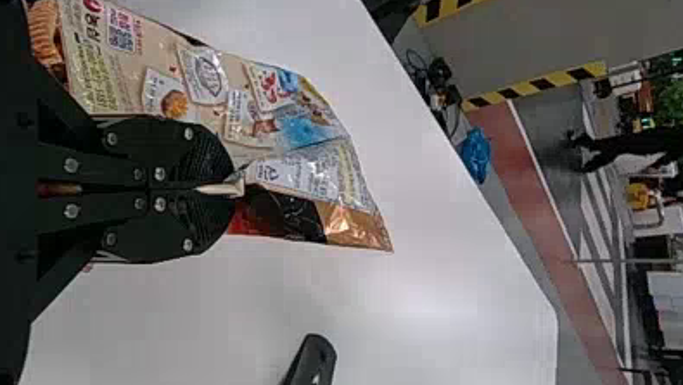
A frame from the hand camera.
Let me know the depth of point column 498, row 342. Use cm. Approximately 69 cm.
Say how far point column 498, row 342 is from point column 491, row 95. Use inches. About 73 in, straight-line.
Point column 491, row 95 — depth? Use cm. Its depth is about 222 cm.
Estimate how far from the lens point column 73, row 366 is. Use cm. About 23 cm.
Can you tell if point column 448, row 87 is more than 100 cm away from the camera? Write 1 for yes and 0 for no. 1
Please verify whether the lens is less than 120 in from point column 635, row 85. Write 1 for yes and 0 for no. 0
